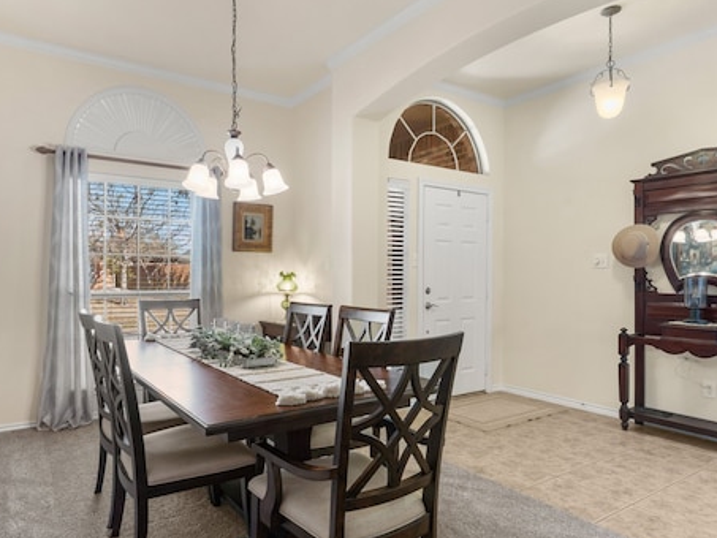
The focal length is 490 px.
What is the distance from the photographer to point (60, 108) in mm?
3653

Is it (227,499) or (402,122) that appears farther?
(402,122)

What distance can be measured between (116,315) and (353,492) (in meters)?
3.18

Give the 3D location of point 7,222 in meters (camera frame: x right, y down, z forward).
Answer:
(-2.60, -0.35, 3.41)

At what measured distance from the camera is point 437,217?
482cm

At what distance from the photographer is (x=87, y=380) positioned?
3.65 meters

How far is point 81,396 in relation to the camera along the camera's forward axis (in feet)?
11.8

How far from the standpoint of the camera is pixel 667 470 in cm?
327

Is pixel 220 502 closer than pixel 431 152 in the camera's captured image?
Yes

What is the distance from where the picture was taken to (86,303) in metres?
3.64

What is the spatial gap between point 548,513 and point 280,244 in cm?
319

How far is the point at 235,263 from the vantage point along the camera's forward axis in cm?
453

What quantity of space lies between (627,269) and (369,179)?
2.25 meters

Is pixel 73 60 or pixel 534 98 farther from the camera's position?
pixel 534 98

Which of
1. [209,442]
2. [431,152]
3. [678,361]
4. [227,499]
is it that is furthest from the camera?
[431,152]

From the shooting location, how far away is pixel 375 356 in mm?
1444

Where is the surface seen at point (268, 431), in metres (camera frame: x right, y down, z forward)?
(-0.30, 0.54, 1.60)

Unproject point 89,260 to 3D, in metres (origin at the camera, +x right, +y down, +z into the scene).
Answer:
(-2.16, -0.07, 3.74)

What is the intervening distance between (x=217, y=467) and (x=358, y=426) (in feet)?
2.55

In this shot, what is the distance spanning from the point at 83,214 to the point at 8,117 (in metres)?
0.86

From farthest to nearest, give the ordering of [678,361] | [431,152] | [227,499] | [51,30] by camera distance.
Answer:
[431,152], [678,361], [51,30], [227,499]

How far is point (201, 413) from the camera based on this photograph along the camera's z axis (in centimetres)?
160

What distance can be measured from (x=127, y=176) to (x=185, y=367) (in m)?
2.33
